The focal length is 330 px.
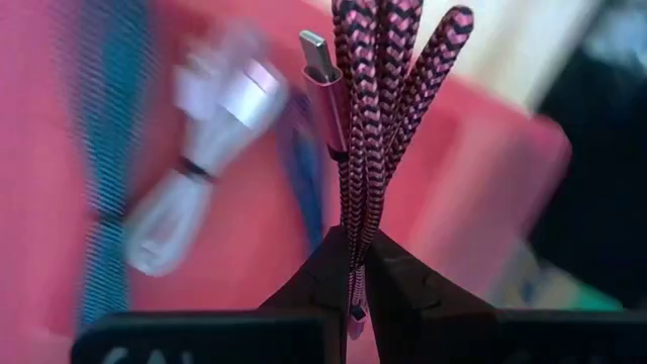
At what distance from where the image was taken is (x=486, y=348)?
0.04 metres

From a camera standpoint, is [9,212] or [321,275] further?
[9,212]

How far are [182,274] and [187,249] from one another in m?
0.02

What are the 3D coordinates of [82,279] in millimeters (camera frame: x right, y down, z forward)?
(-111, 43, 148)

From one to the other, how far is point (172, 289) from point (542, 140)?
0.23 metres

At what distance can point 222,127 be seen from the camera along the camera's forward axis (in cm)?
13.9

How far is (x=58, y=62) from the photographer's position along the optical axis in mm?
115

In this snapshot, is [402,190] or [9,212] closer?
[9,212]

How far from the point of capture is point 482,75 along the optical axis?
0.22 m

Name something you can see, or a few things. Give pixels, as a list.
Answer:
- purple-pink braided cord (382, 100)
- metal plug (315, 56)
- white-silver cable (218, 101)

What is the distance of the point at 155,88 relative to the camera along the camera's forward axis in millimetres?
130

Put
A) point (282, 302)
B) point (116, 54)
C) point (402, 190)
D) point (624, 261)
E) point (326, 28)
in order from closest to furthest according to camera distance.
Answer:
1. point (282, 302)
2. point (116, 54)
3. point (326, 28)
4. point (402, 190)
5. point (624, 261)

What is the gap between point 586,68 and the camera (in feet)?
0.93

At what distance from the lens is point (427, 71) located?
0.08 metres

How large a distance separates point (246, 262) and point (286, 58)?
0.12 m

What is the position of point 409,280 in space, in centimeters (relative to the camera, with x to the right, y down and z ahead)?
(1.8, 2.0, 6.9)

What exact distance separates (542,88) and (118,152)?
0.980 feet

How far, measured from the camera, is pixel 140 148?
13.7 cm
